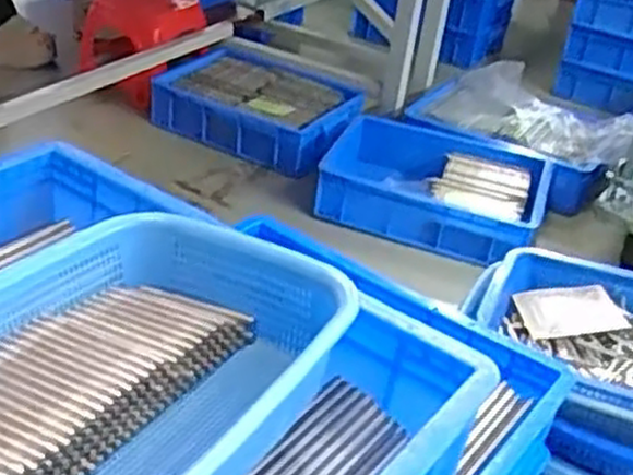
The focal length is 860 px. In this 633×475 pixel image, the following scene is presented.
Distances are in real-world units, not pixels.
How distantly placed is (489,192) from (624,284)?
1.858 ft

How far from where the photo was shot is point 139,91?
1.802 metres

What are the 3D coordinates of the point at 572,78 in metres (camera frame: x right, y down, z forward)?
(0.643, -0.404, 2.250)

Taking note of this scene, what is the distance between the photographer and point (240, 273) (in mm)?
593

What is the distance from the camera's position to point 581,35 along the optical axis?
7.203ft

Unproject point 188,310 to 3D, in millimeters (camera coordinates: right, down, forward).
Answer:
(-88, 50, 588)

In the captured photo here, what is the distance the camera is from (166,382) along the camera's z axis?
0.540m

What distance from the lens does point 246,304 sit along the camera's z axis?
1.960 ft

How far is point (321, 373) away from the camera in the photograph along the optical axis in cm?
56.8

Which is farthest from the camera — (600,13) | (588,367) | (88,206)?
(600,13)

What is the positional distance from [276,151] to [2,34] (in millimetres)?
749

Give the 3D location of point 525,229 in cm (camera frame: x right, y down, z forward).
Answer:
(35.3, -1.4, 151.5)

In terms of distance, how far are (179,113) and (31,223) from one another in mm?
1190

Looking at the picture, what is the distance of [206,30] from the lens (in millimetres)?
1997

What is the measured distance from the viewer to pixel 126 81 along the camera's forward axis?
69.65 inches

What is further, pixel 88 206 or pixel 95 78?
pixel 95 78

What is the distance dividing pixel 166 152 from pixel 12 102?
0.335 m

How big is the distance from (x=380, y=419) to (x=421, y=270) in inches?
41.86

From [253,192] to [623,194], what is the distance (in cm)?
68.3

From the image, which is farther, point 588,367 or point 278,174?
point 278,174

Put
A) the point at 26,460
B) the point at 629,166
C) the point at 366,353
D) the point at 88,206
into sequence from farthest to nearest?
the point at 629,166
the point at 88,206
the point at 366,353
the point at 26,460

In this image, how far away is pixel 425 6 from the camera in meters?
1.941

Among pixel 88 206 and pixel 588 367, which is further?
pixel 588 367
